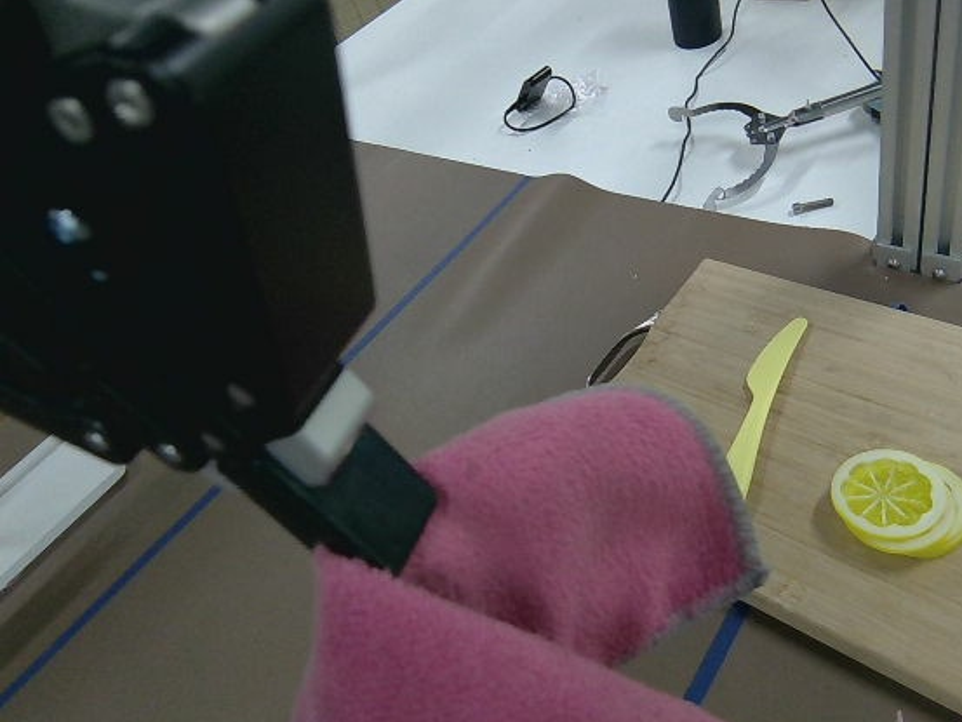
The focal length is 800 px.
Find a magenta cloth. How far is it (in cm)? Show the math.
Location: (588, 524)
Opposite edges: (507, 413), (636, 652)
Size in pixels = sqrt((636 - 507)^2 + (652 - 413)^2) = 272 px
Physical size: about 6.6 cm
Depth = focal length * physical size / size in pixels = 800 * 6.6 / 272 = 19.4 cm
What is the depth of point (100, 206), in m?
0.100
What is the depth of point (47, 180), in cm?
9.9
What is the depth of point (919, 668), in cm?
39.8
